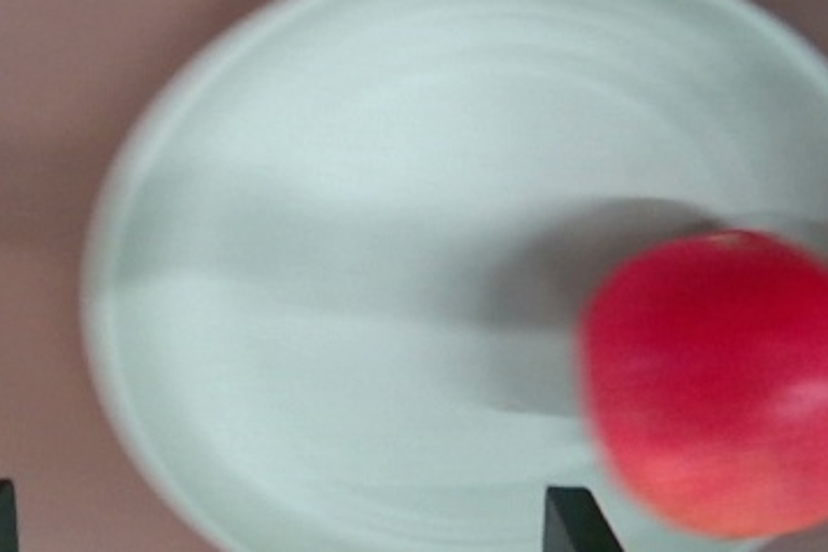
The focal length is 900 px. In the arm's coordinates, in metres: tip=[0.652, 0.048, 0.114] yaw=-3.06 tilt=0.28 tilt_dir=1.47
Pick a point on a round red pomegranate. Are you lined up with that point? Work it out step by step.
Round red pomegranate: at (741, 386)
Where the gripper would land: (325, 240)
Error right in the image: about 0.100 m
Error up in the image: about -0.004 m
Image right, in the arm's axes = (cos(yaw), sin(yaw)) = (cos(-3.06), sin(-3.06)) = (-0.997, -0.082)
Image up, in the arm's axes = (-sin(yaw), cos(yaw)) = (0.082, -0.997)
Move = error right * image right + error up * image up = 0.100 * (-0.997, -0.082) + (-0.004) * (0.082, -0.997) = (-0.100, -0.004) m
Target = tip + move = (0.652, 0.048) + (-0.100, -0.004) = (0.552, 0.044) m
Length of the move = sqrt((-0.100)^2 + (-0.004)^2) = 0.100 m
Lined up (within 0.02 m)? 0.100 >= 0.02, so no
